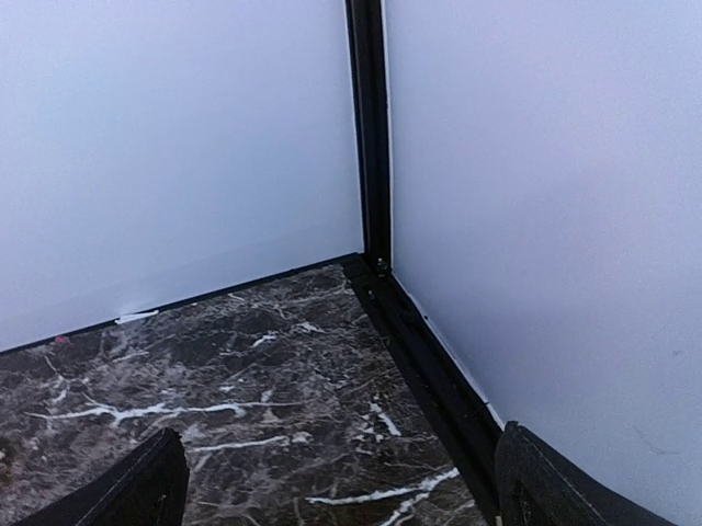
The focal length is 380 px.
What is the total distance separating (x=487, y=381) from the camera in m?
0.327

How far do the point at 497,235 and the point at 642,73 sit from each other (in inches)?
6.68

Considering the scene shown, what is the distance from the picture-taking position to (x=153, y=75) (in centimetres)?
32.1

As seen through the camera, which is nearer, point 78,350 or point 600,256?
point 600,256

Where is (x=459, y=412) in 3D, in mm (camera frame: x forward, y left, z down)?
(309, -106, 134)

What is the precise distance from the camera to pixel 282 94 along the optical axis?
1.245 feet

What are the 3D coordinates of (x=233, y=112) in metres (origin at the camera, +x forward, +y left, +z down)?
(0.372, 0.116, -0.164)

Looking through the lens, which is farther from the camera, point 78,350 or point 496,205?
point 78,350

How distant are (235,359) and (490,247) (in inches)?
10.46

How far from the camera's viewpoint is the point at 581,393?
20.7cm

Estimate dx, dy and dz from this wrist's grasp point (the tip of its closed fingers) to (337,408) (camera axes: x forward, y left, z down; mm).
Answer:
(220, 3, 75)

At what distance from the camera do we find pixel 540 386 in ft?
0.828

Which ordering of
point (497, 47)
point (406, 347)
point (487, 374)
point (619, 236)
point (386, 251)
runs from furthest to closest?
point (386, 251)
point (406, 347)
point (487, 374)
point (497, 47)
point (619, 236)

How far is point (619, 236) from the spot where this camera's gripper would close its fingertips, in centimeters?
17.3

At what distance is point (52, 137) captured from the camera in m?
0.310

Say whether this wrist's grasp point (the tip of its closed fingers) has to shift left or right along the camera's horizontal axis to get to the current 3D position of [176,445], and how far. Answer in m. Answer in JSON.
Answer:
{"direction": "left", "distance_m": 0.047}

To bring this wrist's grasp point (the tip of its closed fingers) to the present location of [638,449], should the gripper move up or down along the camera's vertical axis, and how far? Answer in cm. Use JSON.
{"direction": "down", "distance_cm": 6.0}

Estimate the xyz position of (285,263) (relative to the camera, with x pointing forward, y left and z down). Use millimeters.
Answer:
(500, 73, 0)

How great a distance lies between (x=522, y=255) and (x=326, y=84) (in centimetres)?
28.1

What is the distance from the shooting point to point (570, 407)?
0.219 m

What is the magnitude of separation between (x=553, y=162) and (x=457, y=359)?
0.805 feet

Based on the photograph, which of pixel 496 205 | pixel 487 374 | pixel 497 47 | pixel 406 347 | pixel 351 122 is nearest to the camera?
pixel 497 47

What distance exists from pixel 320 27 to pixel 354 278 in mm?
300

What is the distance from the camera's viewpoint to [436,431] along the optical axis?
0.291m

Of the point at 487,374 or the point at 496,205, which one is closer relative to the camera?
the point at 496,205

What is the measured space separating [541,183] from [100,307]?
51.7cm

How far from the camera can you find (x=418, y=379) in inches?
13.98
